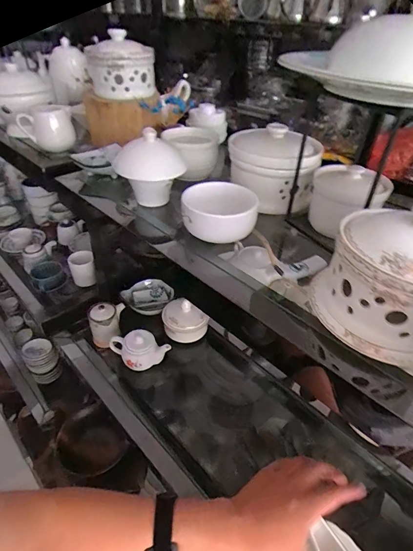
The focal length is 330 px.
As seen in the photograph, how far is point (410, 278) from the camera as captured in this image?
9.85 inches

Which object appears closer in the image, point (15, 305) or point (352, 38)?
point (352, 38)

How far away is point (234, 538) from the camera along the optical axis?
0.37 metres

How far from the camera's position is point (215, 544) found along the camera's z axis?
362 millimetres

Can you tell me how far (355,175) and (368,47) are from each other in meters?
0.14

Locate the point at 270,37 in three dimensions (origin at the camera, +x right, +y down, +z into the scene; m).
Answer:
(0.348, -1.288, 1.796)

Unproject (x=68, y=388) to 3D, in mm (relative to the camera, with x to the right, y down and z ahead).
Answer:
(-454, 370, 1090)

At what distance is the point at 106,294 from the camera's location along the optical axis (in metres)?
0.94

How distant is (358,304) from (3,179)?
4.401 ft

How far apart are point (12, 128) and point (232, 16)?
1199mm

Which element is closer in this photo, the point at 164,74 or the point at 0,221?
the point at 0,221

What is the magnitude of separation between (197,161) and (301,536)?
0.54 meters

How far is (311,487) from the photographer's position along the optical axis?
39.6 cm

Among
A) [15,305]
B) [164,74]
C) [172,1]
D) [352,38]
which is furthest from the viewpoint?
[164,74]

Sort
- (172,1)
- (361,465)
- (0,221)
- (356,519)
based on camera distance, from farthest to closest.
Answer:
(172,1)
(0,221)
(356,519)
(361,465)

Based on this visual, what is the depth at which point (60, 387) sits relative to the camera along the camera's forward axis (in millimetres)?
1088

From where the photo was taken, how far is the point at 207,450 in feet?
3.38

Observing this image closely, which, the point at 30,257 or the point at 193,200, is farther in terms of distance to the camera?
the point at 30,257

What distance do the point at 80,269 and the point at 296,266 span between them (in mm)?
661

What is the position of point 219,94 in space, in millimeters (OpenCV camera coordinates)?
(69, -974, 1778)

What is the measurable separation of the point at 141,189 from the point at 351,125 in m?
1.40

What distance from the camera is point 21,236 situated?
108.1 centimetres

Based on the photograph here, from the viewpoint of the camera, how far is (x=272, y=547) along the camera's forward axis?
368 mm
